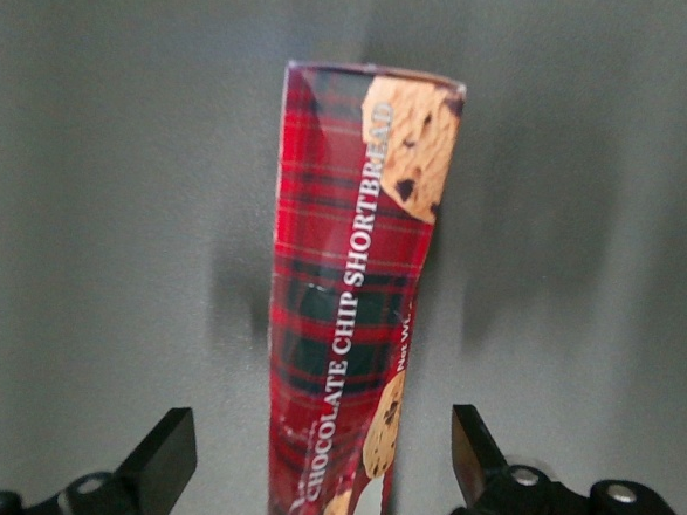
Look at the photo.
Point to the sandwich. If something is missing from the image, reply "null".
null
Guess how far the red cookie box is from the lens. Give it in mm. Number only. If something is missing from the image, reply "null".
101
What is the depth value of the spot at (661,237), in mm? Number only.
175
